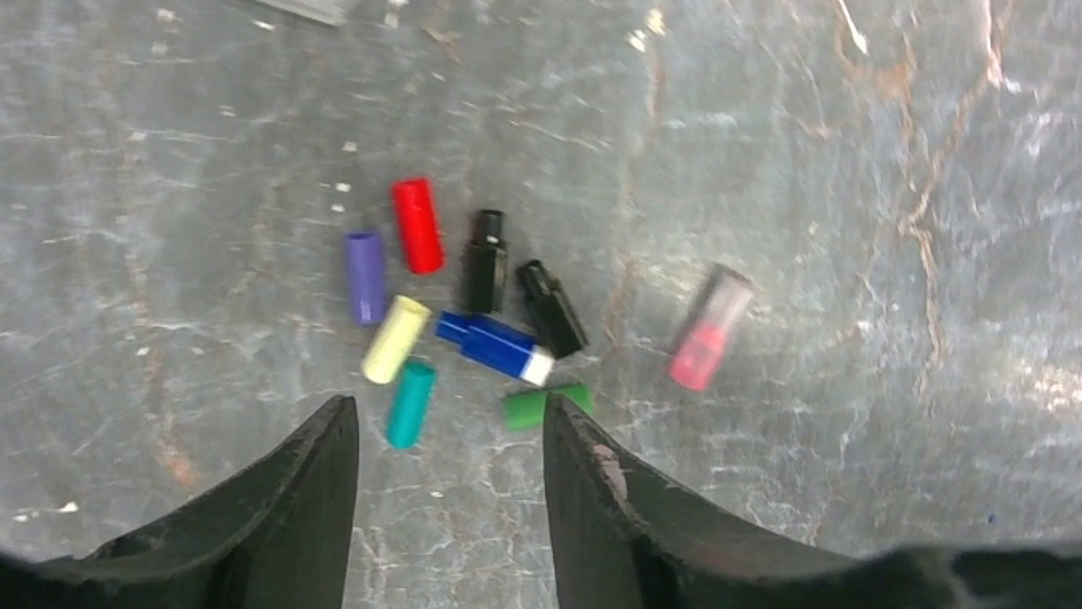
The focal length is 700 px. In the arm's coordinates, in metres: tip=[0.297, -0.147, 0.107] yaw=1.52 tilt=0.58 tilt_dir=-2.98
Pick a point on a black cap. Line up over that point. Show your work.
Black cap: pixel (563, 337)
Where the gripper would land: (486, 299)
Error right in the picture ~ 0.026 m
Error up in the picture ~ -0.012 m
Picture right, in the arm's axes = (cos(yaw), sin(yaw)) = (cos(1.52), sin(1.52)) = (0.051, 0.999)
Picture up, in the arm's axes = (-sin(yaw), cos(yaw)) = (-0.999, 0.051)
Move = error right * picture right + error up * picture up = 0.026 * (0.051, 0.999) + (-0.012) * (-0.999, 0.051) = (0.013, 0.025) m
New position = tip + move = (0.297, -0.147) + (0.013, 0.025) = (0.310, -0.122) m
Distance to move = sqrt(0.013**2 + 0.025**2) = 0.028 m
Lined up to begin with (within 0.02 m)? 0.028 >= 0.02, so no
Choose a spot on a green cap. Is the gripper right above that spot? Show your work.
Green cap: pixel (524, 404)
Where the gripper would land: (486, 299)
Error right in the picture ~ 0.013 m
Error up in the picture ~ -0.039 m
Picture right, in the arm's axes = (cos(yaw), sin(yaw)) = (cos(1.52), sin(1.52)) = (0.051, 0.999)
Picture up, in the arm's axes = (-sin(yaw), cos(yaw)) = (-0.999, 0.051)
Move = error right * picture right + error up * picture up = 0.013 * (0.051, 0.999) + (-0.039) * (-0.999, 0.051) = (0.040, 0.011) m
New position = tip + move = (0.297, -0.147) + (0.040, 0.011) = (0.337, -0.136) m
Distance to move = sqrt(0.040**2 + 0.011**2) = 0.041 m
Lined up (within 0.02 m)? 0.041 >= 0.02, so no
